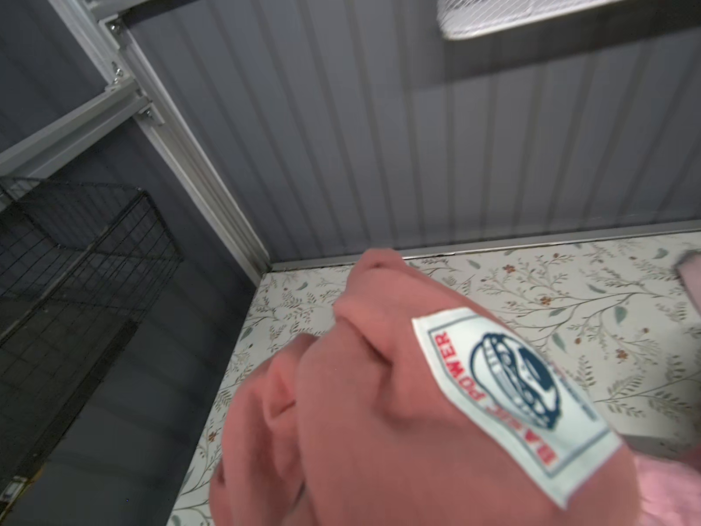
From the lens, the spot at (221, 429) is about 46.0 centimetres away.
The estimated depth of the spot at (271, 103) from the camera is 45.1 centimetres.
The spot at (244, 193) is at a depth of 58.0 centimetres.
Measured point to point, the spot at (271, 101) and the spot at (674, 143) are 58.9 centimetres apart.
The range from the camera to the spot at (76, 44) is 38.3 centimetres.
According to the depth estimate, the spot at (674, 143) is 41.2 centimetres from the camera.
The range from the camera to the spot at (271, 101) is 44.9 centimetres.
